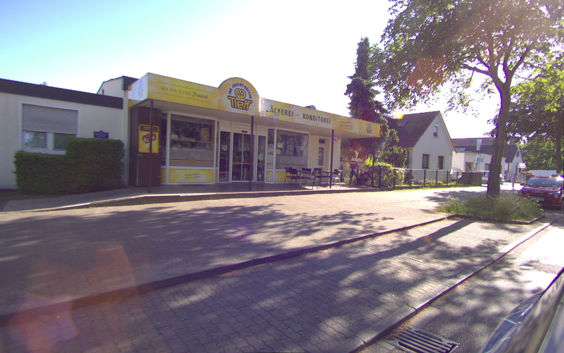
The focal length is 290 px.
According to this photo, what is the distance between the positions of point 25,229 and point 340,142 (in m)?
15.4

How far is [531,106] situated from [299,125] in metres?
20.4

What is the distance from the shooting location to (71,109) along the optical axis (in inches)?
368

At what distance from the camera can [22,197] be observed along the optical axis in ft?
24.0

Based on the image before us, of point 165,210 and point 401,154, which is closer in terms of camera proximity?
point 165,210

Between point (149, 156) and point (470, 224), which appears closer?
point (470, 224)

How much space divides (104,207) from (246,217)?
3.42m

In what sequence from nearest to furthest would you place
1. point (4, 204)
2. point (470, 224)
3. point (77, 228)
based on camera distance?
point (77, 228), point (4, 204), point (470, 224)

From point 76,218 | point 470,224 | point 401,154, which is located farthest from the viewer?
point 401,154

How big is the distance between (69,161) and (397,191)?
1414cm

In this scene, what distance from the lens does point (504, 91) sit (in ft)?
34.7

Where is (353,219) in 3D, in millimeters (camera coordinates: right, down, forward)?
(1904, 1122, 7348)

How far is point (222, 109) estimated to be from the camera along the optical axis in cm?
1015

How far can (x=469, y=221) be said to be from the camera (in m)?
8.45

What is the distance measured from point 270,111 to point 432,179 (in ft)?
57.6

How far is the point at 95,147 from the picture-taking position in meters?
8.43

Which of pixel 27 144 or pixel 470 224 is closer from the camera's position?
pixel 470 224

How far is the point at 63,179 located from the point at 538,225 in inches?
531

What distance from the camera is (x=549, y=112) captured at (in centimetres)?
2132

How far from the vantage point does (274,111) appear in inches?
436

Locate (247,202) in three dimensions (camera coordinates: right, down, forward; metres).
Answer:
(-0.92, 0.84, 8.78)

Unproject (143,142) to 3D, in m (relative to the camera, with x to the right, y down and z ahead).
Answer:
(-4.48, -0.99, 9.70)

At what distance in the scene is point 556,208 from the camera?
13185 mm
